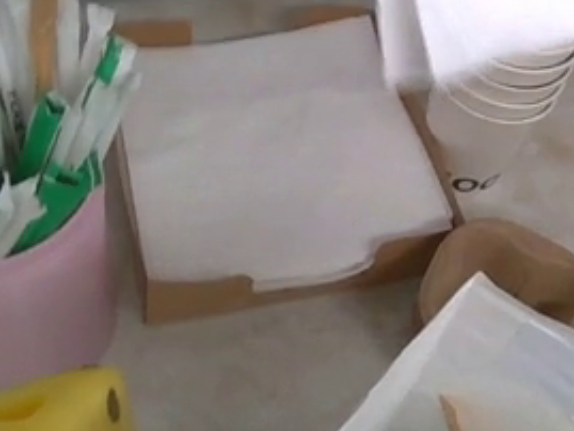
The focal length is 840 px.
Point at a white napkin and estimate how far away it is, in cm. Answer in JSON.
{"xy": [278, 158], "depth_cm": 56.7}
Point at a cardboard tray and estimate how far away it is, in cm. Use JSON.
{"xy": [169, 301], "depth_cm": 50.1}
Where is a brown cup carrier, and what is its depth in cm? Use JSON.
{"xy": [534, 269], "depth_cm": 53.3}
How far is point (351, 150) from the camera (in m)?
0.581
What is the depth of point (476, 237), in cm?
52.8
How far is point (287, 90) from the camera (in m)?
0.610
